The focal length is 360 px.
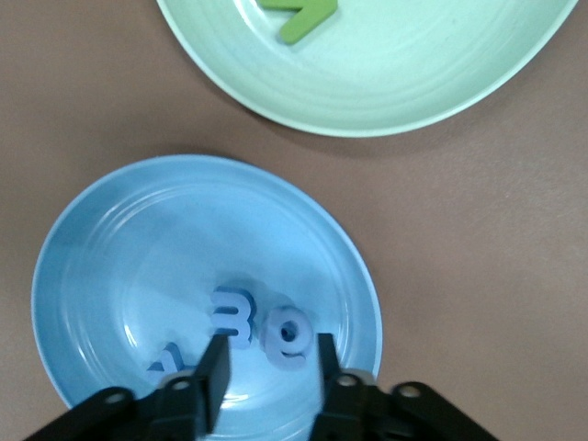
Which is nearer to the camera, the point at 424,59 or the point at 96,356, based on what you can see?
the point at 424,59

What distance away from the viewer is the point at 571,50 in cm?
18.0

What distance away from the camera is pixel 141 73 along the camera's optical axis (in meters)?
0.201

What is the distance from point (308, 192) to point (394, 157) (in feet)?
0.171

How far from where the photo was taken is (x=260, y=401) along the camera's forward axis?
22.6cm

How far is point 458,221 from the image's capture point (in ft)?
0.662

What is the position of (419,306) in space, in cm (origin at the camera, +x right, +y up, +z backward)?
(7.5, -5.1, -21.4)

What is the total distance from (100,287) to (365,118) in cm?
18.0

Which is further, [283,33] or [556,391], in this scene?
[556,391]

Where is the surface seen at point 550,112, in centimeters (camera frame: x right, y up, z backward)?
(13.5, 5.8, -18.6)

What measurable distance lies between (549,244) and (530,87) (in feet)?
0.286

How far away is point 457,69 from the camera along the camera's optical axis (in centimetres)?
17.3

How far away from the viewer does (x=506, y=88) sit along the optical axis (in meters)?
0.186

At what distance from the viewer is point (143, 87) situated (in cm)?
20.3

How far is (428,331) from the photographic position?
0.217 m

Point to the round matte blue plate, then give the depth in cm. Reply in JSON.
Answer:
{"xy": [101, 248], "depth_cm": 20.6}

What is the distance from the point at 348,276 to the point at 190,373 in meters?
0.103
